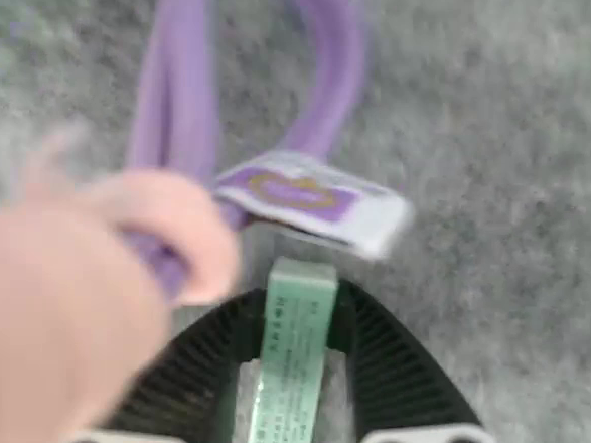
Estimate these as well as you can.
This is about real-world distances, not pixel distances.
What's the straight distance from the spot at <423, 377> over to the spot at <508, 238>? 1.7 inches
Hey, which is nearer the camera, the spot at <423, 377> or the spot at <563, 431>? The spot at <423, 377>
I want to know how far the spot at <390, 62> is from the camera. 4.2 inches
